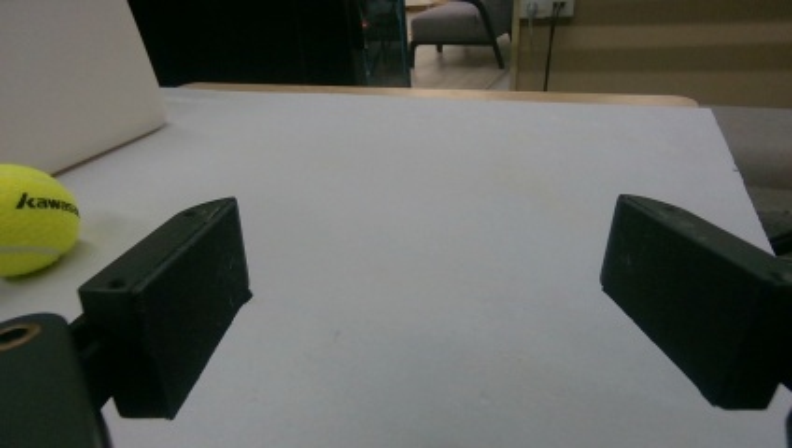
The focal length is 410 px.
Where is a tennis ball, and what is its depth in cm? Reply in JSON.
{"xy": [40, 215], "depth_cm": 22.8}
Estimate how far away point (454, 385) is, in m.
0.155
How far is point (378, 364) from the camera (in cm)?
16.7
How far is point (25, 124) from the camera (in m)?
0.347
